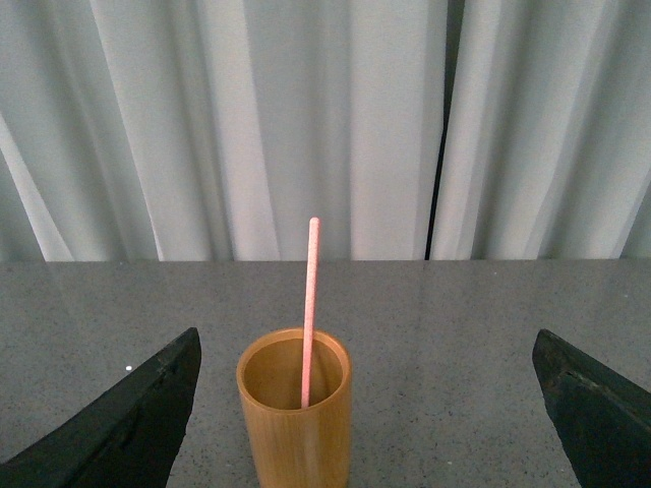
Query: I need the depth offset of the surface at 103,128 relative to the surface at 487,68, please. Round it.
Result: approx. 4 in
Query: Straight-line distance, the surface at 103,128 to the surface at 306,229? Round it.
Result: approx. 13 in
Query: Which is farther away in this picture, the surface at 59,143 or the surface at 293,377?
Result: the surface at 59,143
Query: The surface at 34,410 or the surface at 306,229: which one is farther away from the camera?
Result: the surface at 306,229
